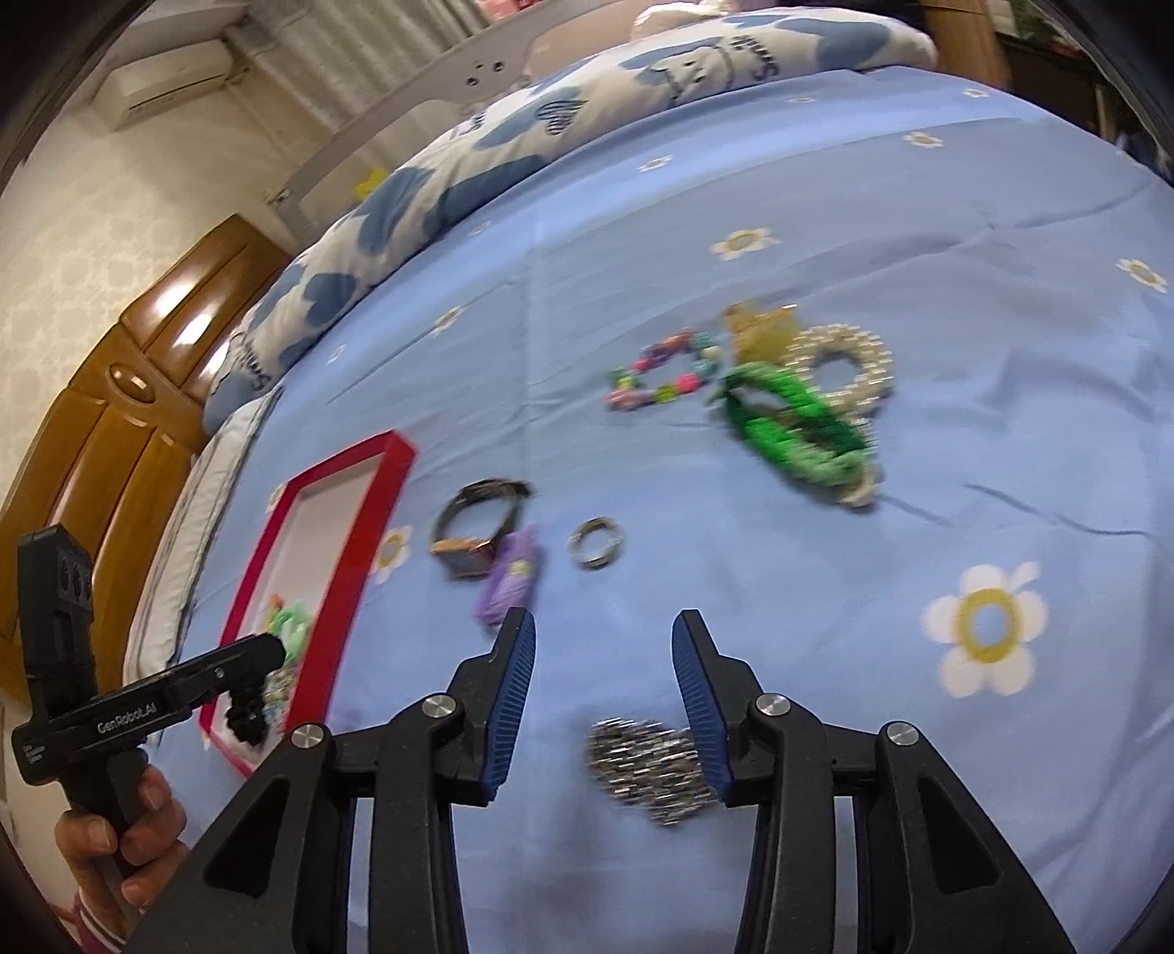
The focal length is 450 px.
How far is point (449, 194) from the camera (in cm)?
68.1
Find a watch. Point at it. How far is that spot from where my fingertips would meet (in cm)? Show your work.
Where the fingertips would meet: at (600, 627), depth: about 12.9 cm
Watch: at (467, 558), depth: about 22.5 cm
Ahead = object depth - fingertip depth = 22.5 - 12.9 = 9.6 cm
Right of the fingertips: about -6.8 cm
Down from the fingertips: about -0.8 cm
Total distance = sqrt(ahead^2 + right^2 + down^2) = sqrt(9.6^2 + (-6.8)^2 + (-0.8)^2) = 11.8 cm
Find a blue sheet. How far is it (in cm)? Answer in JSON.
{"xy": [927, 210], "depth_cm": 21.6}
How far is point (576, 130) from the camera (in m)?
0.603
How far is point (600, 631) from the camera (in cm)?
18.1
